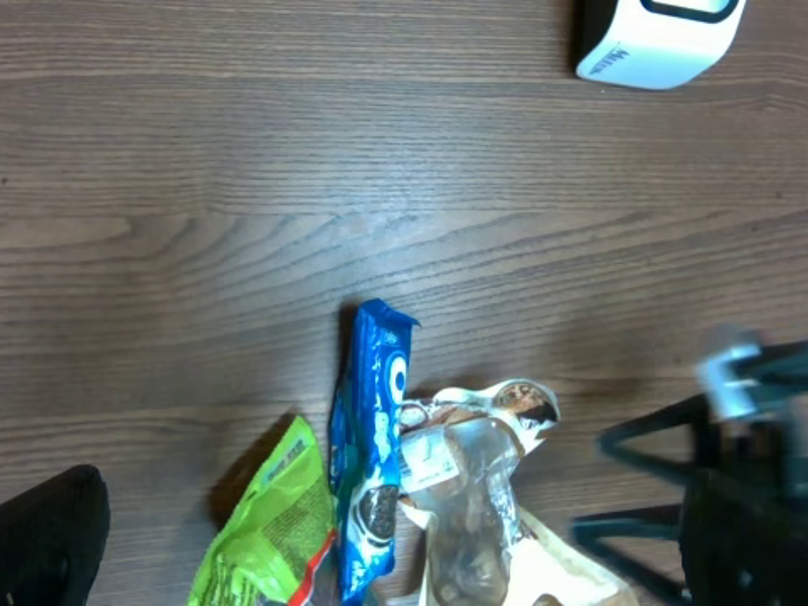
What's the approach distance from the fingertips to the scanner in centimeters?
Roughly 31.8 centimeters
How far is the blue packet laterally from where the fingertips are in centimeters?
0.9 centimeters to the left
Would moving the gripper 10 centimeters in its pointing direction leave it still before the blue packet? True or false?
True
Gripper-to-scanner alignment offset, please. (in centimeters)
17.3 centimeters to the right, then 7.4 centimeters up
